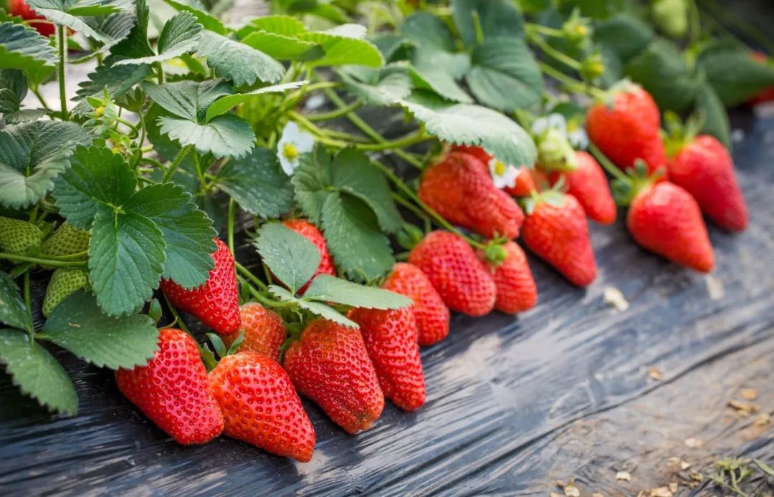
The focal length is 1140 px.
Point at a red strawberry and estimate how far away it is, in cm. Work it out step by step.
Location: (174, 390)
Opposite edges: (158, 331), (203, 441)
Size in pixels = sqrt((203 - 158)^2 + (441 - 331)^2) = 119 px
Physical size: about 5.1 cm
Depth = focal length * physical size / size in pixels = 1140 * 5.1 / 119 = 48.9 cm
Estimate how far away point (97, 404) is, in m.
0.495
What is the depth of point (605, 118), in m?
0.737
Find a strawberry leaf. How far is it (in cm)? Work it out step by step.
Location: (102, 334)
Opposite edges: (49, 319), (157, 349)
Size in pixels = sqrt((157 - 49)^2 + (349 - 319)^2) = 112 px
Physical size: about 4.7 cm
Depth = focal length * physical size / size in pixels = 1140 * 4.7 / 112 = 47.8 cm
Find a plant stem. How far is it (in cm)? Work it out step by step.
Location: (61, 69)
Opposite edges: (61, 26), (64, 119)
Size in pixels = sqrt((64 - 61)^2 + (119 - 26)^2) = 93 px
Physical size: about 4.2 cm
Depth = focal length * physical size / size in pixels = 1140 * 4.2 / 93 = 51.5 cm
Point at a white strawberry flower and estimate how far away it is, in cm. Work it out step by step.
Location: (292, 147)
Opposite edges: (284, 173), (297, 124)
Size in pixels = sqrt((297 - 284)^2 + (173 - 124)^2) = 51 px
Physical size: about 2.5 cm
Depth = focal length * physical size / size in pixels = 1140 * 2.5 / 51 = 55.9 cm
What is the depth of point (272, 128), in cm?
59.8
